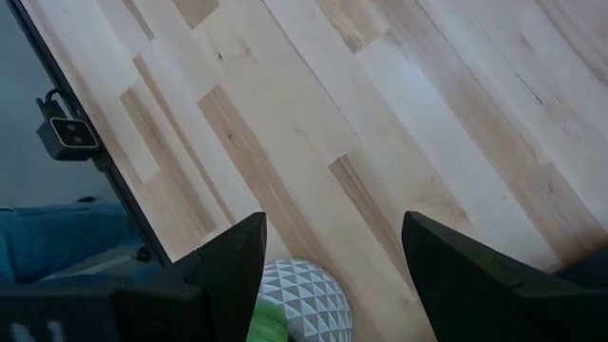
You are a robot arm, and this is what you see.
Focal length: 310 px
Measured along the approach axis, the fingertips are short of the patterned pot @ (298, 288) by 5 inches.
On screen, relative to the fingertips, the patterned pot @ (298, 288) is lower.
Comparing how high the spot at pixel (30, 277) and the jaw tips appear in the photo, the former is lower.
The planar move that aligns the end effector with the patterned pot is 1 inch to the left and 5 inches down.
